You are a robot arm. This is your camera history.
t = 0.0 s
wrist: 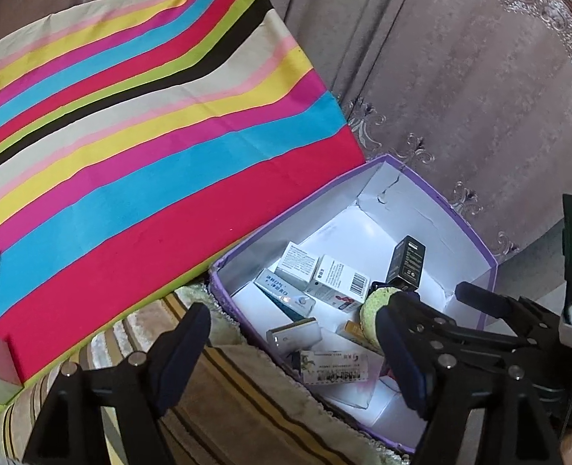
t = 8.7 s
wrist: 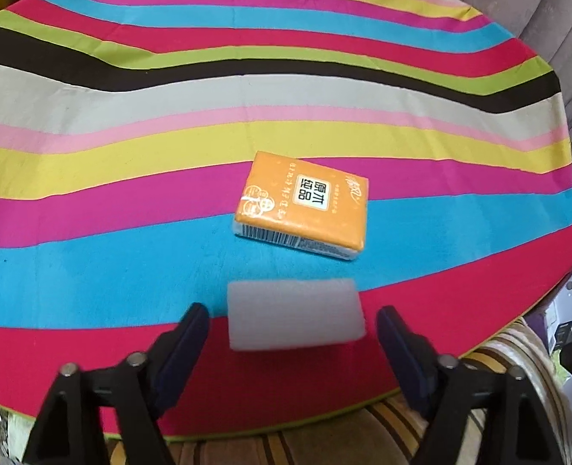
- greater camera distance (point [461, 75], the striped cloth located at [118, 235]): point [461, 75]
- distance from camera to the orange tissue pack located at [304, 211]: 142 mm
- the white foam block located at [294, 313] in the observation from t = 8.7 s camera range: 101 mm
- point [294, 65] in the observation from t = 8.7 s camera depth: 262 mm
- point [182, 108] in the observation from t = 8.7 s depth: 206 mm
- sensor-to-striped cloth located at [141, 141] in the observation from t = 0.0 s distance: 261 mm
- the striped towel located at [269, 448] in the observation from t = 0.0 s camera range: 91 mm
